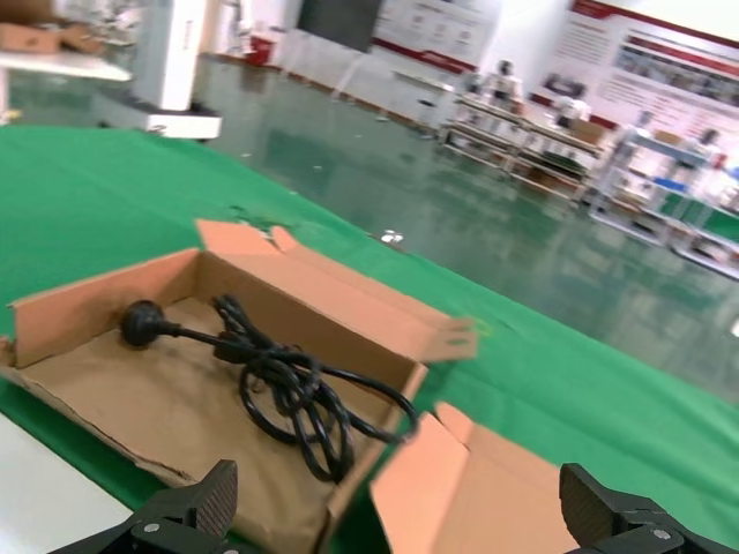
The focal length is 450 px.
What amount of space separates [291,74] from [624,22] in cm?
458.2

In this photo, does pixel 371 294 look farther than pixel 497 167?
No

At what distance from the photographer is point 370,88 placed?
656.1 cm

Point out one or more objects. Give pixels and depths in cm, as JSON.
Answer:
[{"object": "squarer box", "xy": [94, 305], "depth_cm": 33.8}]

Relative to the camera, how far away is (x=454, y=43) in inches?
242.76

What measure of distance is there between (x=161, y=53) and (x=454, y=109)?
4.389 m

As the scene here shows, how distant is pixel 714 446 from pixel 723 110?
662.7 cm

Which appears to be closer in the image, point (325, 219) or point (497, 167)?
point (325, 219)

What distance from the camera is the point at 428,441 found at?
1.068 feet

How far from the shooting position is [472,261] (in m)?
3.358

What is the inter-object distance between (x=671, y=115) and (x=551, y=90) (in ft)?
4.927

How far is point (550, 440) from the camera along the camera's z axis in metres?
0.438

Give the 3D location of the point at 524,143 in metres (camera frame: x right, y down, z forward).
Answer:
(2.016, -1.798, 5.946)

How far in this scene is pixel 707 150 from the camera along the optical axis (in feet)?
17.366

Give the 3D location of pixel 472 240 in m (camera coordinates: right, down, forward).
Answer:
(0.850, -0.331, 3.822)

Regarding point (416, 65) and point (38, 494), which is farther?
point (416, 65)

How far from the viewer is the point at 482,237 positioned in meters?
3.964

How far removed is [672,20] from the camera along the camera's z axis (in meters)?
5.423
